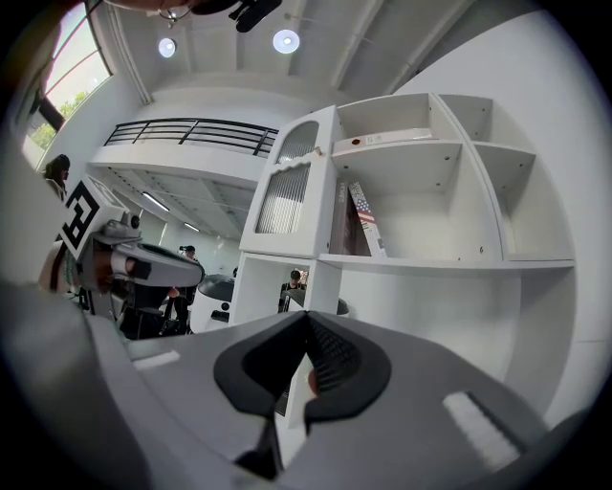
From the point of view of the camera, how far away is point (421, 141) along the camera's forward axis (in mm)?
278

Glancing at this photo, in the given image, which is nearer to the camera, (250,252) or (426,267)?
(426,267)

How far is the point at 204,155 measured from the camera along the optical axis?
1714 mm

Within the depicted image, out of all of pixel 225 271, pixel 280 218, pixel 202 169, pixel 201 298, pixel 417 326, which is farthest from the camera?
pixel 225 271

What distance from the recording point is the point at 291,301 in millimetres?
1207

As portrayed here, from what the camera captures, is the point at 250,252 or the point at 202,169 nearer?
the point at 250,252

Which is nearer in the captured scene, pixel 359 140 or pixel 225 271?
pixel 359 140

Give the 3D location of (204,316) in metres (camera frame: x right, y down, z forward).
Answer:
(-0.691, 0.495, 0.786)

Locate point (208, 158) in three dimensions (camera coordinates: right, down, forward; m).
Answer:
(-1.465, -1.256, 1.731)

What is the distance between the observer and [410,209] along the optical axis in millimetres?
468

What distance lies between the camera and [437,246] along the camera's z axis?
391 mm

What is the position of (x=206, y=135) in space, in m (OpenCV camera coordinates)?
(-1.910, -2.025, 2.020)

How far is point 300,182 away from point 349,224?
0.200 meters

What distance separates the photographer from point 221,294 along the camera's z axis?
85.6cm

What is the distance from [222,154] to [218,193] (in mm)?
1108

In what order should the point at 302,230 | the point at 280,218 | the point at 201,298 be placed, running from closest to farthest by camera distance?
the point at 302,230
the point at 280,218
the point at 201,298

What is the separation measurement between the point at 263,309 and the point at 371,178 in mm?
645

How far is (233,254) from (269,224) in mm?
6137

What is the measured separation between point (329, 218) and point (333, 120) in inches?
15.74

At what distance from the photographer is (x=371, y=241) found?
351 mm

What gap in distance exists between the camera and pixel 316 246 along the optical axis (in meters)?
0.335

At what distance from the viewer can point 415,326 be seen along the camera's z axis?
54.5 cm

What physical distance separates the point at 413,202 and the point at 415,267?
13.73 inches
